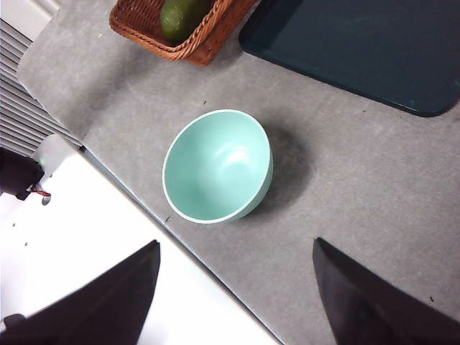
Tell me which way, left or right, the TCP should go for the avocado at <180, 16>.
The avocado at <180, 16>? left.
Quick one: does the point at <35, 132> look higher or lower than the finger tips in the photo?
In the photo, the point at <35, 132> appears higher than the finger tips.
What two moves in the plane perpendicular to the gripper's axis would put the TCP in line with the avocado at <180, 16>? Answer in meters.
Go 0.07 m left and 0.11 m up.
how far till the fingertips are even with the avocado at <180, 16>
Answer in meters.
0.37 m ahead.
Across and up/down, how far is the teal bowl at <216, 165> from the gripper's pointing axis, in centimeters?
You'd move 2 cm left and 6 cm down.
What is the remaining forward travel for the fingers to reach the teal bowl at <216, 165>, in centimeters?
Looks like 25 cm.
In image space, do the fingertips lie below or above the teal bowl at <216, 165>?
In the image, the fingertips are below the teal bowl at <216, 165>.
